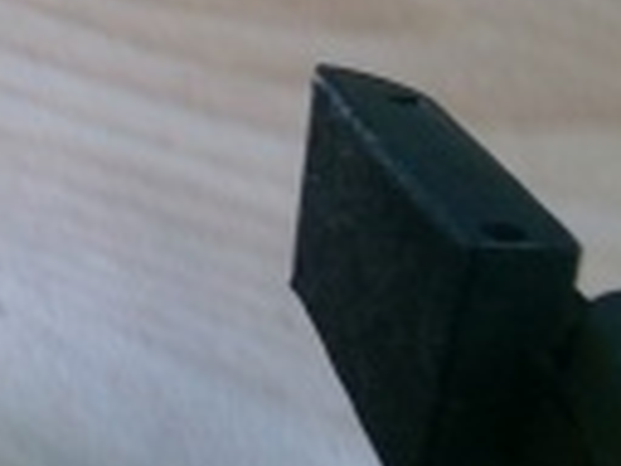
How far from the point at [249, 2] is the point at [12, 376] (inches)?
Approx. 3.2 inches
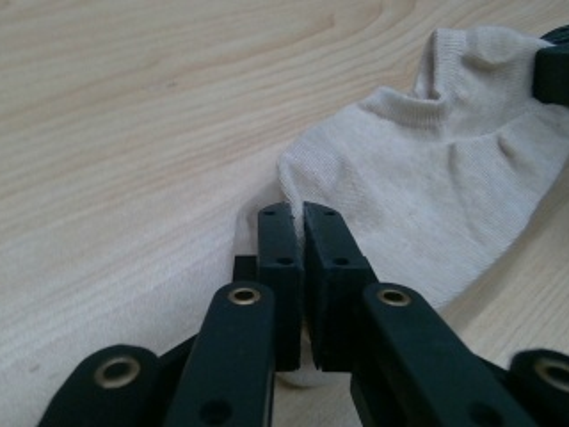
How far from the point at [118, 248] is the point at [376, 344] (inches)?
Approx. 4.3 inches
